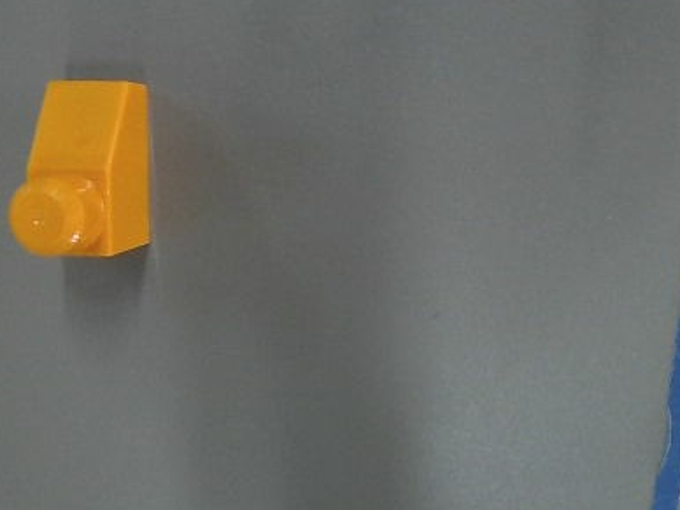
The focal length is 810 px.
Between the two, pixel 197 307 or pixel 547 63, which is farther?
pixel 197 307

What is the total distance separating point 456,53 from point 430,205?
0.059m

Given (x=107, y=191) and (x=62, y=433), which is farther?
(x=62, y=433)

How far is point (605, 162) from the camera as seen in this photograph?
0.302m

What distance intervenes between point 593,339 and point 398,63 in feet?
0.429

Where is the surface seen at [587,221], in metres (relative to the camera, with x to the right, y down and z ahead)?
(0.095, -0.013, 0.306)

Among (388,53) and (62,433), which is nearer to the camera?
(388,53)

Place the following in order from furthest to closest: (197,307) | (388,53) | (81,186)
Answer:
1. (197,307)
2. (388,53)
3. (81,186)

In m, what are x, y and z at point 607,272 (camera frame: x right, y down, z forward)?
(0.103, 0.007, 0.308)

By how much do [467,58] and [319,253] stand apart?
0.094 m

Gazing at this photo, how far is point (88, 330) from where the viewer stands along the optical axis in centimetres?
33.8

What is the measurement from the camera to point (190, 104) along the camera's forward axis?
0.318 metres

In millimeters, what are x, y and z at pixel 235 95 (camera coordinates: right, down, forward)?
(-40, -62, 315)

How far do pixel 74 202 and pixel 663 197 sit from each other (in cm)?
21.3

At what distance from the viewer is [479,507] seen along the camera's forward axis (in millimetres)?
329

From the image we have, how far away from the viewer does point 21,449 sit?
0.349m

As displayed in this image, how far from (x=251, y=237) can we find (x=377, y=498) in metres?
0.118

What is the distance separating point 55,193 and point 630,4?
8.49 inches

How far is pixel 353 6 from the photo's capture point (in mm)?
305

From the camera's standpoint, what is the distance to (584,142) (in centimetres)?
30.2

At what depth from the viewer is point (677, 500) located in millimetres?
318

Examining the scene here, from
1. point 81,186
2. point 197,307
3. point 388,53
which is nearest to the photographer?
point 81,186

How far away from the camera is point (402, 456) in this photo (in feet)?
1.082
